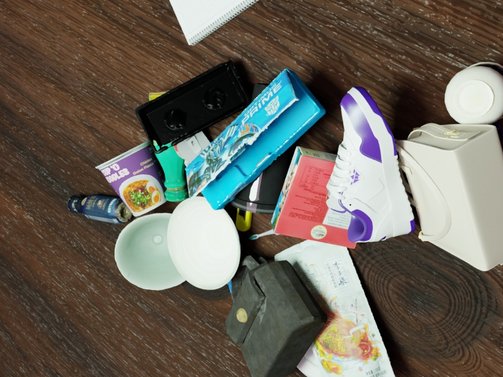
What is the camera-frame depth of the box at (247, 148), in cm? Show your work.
Opposite edges: (191, 196), (306, 87)
Real span parallel to the image plane ≈ 24.5 cm
Span in pixels = √((306 − 191)² + (196 − 87)²) = 158 px
Focal length ≈ 550 px
Depth = focal length × real span / span in pixels = 550 × 24.5 / 158 = 85.3 cm
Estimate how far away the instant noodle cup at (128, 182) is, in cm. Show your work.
Opposite edges: (121, 154), (150, 211)
Real span parallel to the image plane ≈ 12.7 cm
Span in pixels = √((150 − 121)² + (211 − 154)²) = 64 px
Depth = focal length × real span / span in pixels = 550 × 12.7 / 64 = 109.1 cm
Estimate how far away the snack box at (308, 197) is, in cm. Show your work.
Opposite edges: (310, 149), (310, 240)
Real span parallel to the image plane ≈ 14.6 cm
Span in pixels = 240 − 149 = 91 px
Depth = focal length × real span / span in pixels = 550 × 14.6 / 91 = 88.2 cm
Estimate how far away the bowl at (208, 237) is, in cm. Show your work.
Opposite edges: (202, 196), (202, 289)
Real span parallel to the image plane ≈ 17.7 cm
Span in pixels = 289 − 196 = 93 px
Depth = focal length × real span / span in pixels = 550 × 17.7 / 93 = 104.7 cm
